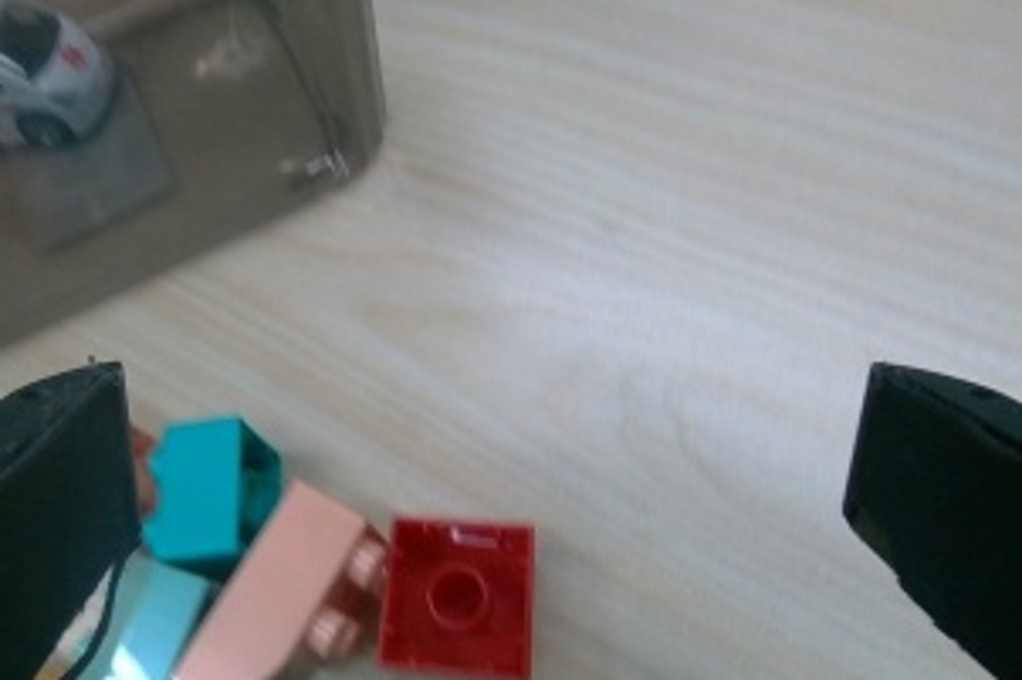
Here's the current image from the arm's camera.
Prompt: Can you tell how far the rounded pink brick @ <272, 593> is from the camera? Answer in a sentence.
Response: The rounded pink brick @ <272, 593> sits about 15.3 centimeters away.

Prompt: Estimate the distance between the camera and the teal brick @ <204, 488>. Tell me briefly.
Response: 16.5 centimeters from the camera.

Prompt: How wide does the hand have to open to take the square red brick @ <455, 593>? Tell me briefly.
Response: roughly 3.1 centimeters

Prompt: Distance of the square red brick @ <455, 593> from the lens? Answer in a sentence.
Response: The square red brick @ <455, 593> sits about 15.9 centimeters away.

